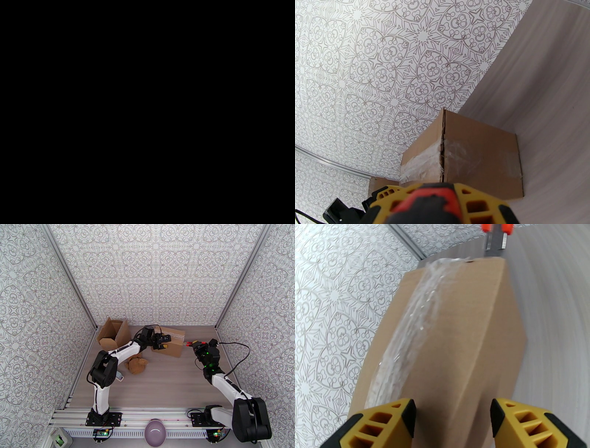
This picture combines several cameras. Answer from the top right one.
The depth of the spot at 337,157 is 0.72 m.
Of the spot at 371,98 and the spot at 494,155, the lower depth value goes to the spot at 494,155.
Between the spot at 339,128 and the spot at 512,21, the one more in the foreground is the spot at 512,21.
Going straight from the spot at 414,6 to the spot at 494,155 covers 0.39 m.
